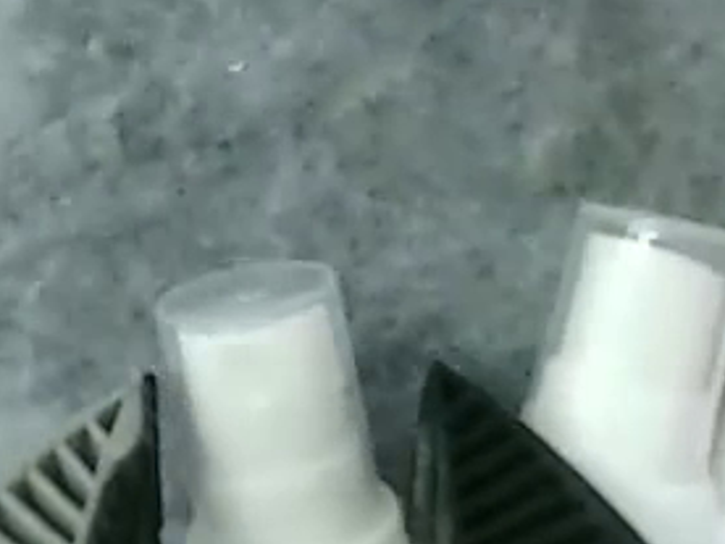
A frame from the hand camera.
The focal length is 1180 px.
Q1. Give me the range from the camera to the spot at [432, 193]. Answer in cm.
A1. around 12.8 centimetres

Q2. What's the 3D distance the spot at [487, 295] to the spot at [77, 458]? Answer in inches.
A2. around 1.9 inches

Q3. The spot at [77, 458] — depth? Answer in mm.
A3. around 116 millimetres

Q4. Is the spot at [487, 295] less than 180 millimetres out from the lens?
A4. yes

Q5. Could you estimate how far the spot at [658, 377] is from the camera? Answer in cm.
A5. around 12.6 centimetres

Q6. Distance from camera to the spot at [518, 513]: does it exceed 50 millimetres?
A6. yes

